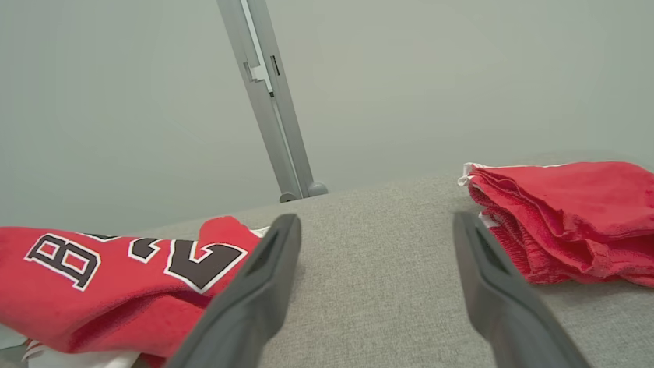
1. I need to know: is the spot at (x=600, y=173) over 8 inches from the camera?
Yep
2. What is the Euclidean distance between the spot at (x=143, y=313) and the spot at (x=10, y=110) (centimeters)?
61.3 centimeters
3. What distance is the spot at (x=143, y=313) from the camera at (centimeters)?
25.4 centimeters
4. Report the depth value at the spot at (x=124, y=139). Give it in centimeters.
69.5 centimeters
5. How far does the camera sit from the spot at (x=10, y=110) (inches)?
26.3 inches
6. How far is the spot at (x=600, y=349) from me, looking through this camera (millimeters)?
204 millimeters
